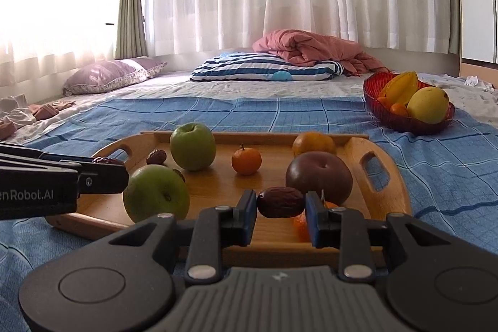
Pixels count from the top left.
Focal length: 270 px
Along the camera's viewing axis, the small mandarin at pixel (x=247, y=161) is 31.3cm out.
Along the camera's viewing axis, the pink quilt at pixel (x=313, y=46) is 118.6cm out.
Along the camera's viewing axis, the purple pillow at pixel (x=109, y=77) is 119.3cm out.
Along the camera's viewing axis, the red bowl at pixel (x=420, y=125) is 46.9cm out.
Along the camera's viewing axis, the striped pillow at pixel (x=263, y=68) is 118.7cm out.
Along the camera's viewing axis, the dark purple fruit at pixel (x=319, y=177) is 23.7cm out.
